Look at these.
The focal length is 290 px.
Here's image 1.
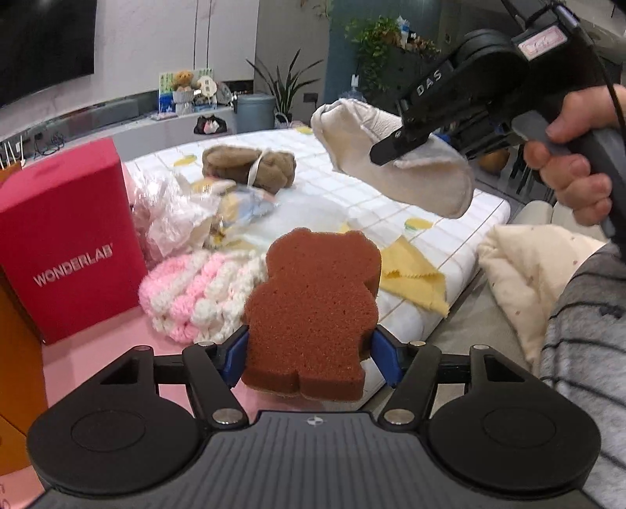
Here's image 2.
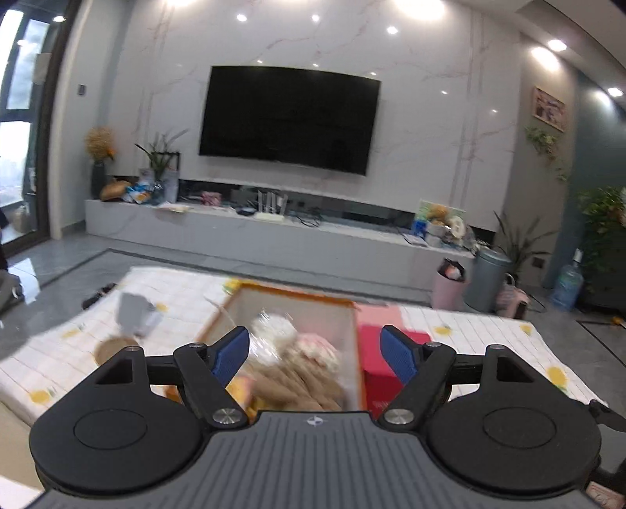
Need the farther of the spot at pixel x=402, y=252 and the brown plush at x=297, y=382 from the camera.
The spot at pixel x=402, y=252.
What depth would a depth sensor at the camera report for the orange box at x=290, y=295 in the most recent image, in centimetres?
52.8 centimeters.
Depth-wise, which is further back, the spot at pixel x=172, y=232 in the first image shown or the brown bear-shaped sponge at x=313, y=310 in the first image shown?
The spot at pixel x=172, y=232 in the first image shown.
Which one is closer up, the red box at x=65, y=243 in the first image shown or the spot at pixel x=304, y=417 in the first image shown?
The spot at pixel x=304, y=417 in the first image shown.
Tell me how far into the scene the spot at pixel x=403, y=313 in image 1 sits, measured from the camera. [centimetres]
23.0 centimeters.
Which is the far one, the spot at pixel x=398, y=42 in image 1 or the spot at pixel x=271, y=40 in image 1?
The spot at pixel x=398, y=42 in image 1.
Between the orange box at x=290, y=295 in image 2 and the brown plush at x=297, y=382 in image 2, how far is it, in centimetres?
20.5 centimeters.
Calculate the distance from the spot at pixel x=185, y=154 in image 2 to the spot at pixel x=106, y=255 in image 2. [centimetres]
94.2 centimeters.
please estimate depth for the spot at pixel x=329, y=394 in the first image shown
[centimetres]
11.7 centimeters.
